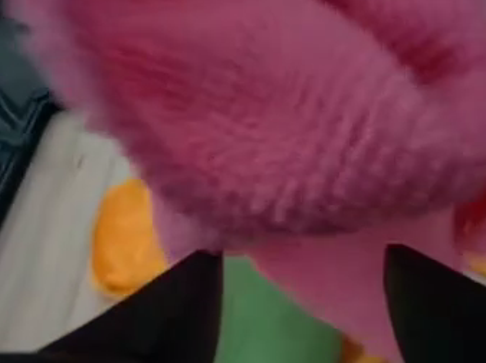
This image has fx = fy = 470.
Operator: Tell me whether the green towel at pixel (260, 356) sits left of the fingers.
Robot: yep
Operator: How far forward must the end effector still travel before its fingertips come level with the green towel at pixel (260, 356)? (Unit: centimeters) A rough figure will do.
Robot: 12 cm
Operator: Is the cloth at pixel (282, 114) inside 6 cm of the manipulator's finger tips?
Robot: yep
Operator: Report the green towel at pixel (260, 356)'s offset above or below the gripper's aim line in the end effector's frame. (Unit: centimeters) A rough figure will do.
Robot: 12 cm down
